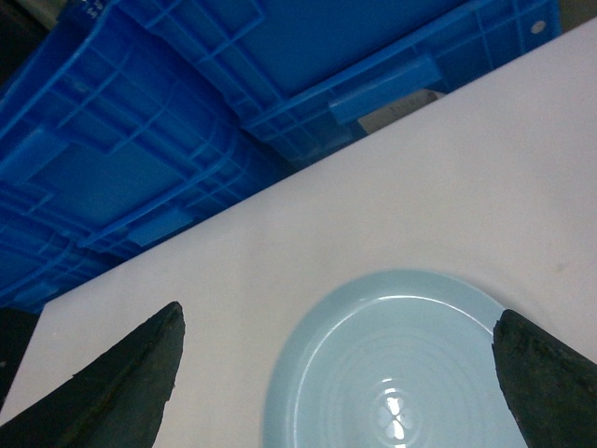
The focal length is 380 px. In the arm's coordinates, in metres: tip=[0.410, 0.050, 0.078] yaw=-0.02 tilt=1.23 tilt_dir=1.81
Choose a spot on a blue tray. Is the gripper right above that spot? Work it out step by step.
Blue tray: at (401, 363)
Going straight down, the gripper lands at: (485, 409)
Gap right in the image: about -0.044 m
Gap up in the image: about 0.031 m
Image right, in the arm's axes = (cos(yaw), sin(yaw)) = (cos(-0.02), sin(-0.02)) = (1.000, -0.020)
Image up, in the arm's axes = (-sin(yaw), cos(yaw)) = (0.020, 1.000)
Move = gap right * image right + gap up * image up = -0.044 * (1.000, -0.020) + 0.031 * (0.020, 1.000) = (-0.043, 0.032) m
New position = tip + move = (0.410, 0.050) + (-0.043, 0.032) = (0.367, 0.082) m
Distance to move = sqrt((-0.043)^2 + 0.032^2) = 0.054 m
Lined up (within 0.02 m)? 0.054 >= 0.02, so no
